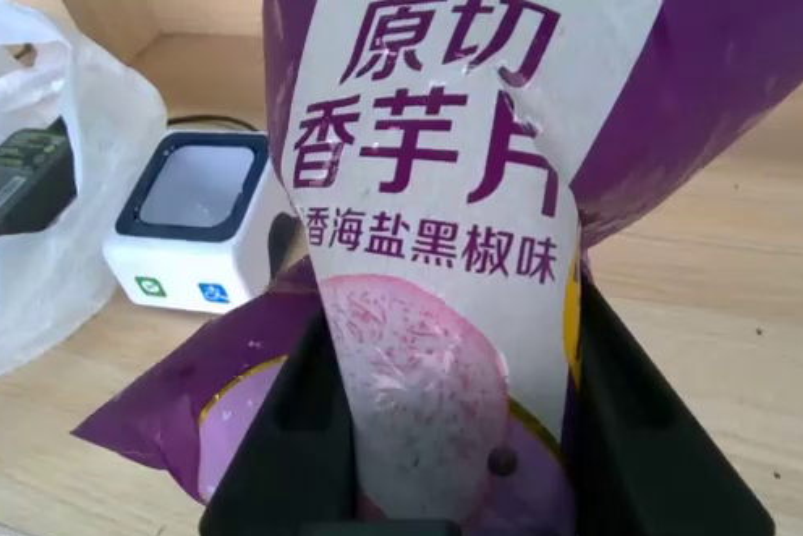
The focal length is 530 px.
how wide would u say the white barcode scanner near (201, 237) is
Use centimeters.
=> 10.3 cm, roughly.
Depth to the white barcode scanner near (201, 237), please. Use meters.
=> Close to 0.311 m.
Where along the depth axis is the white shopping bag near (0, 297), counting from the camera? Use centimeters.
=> The camera is 28.4 cm from the white shopping bag near (0, 297).
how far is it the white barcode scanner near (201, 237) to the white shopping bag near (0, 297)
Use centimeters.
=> About 10.9 cm, straight-line.
